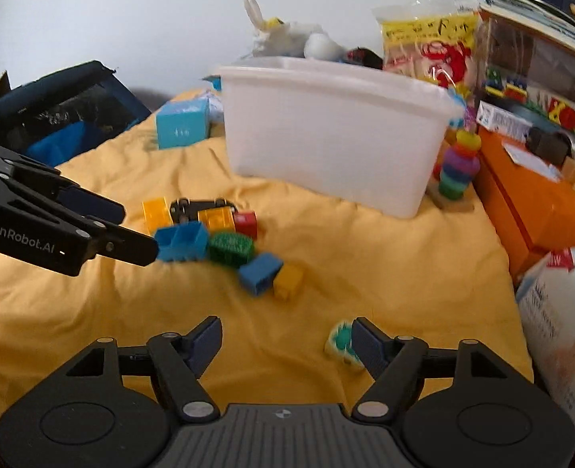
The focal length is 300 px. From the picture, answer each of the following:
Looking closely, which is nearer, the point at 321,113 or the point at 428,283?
the point at 428,283

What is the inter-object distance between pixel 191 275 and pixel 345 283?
0.119 meters

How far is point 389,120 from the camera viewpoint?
0.246 meters

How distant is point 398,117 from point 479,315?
0.183 m

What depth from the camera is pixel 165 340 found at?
3.54 inches

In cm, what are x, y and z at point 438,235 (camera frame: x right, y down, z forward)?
(15.4, 0.0, 27.5)

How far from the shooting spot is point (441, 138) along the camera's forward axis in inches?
9.46

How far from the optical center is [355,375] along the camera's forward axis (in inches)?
6.40

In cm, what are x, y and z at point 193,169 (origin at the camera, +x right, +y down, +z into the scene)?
(-11.6, -8.1, 35.2)

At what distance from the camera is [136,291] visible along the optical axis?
0.676ft

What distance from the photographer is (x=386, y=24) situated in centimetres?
57.6

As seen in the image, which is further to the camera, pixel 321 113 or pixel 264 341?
pixel 321 113

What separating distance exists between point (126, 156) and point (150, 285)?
0.843 ft

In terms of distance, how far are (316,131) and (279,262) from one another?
14.3cm

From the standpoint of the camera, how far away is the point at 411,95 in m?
0.218

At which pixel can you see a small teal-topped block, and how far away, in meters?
(341, 342), 0.172 meters

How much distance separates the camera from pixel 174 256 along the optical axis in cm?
22.7

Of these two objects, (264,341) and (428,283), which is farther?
(428,283)
